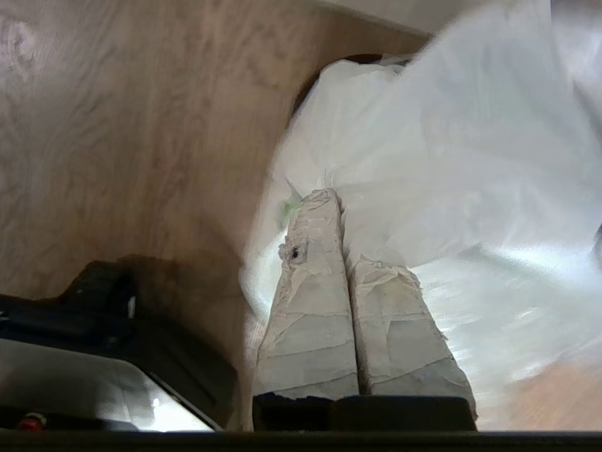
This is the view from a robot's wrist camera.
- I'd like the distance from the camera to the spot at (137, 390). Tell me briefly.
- 47 cm, roughly.
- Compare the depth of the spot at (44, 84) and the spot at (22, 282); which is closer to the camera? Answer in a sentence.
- The spot at (44, 84) is closer to the camera.
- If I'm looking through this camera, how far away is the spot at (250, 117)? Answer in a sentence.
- It's 62 cm away.
